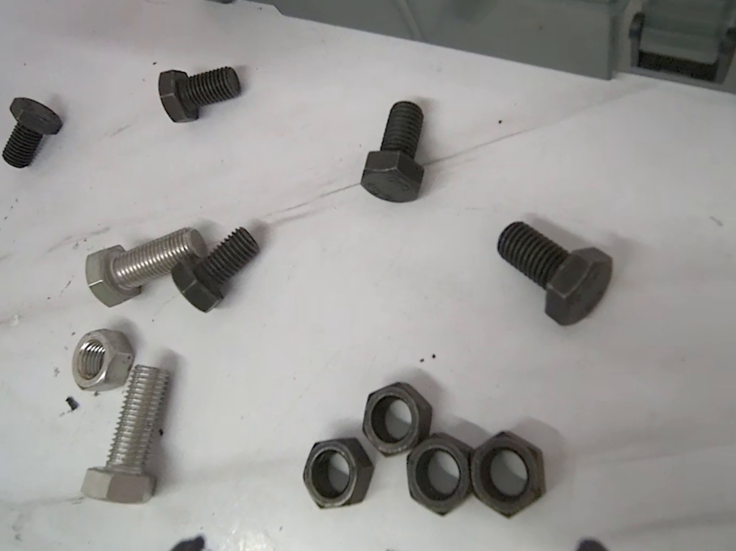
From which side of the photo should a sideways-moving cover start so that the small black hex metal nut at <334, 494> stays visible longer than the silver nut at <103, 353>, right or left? Left
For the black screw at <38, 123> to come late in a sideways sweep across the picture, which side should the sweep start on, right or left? Right
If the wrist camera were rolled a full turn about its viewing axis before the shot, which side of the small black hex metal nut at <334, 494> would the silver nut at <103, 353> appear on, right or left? Left
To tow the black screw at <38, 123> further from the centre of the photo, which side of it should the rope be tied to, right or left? Left
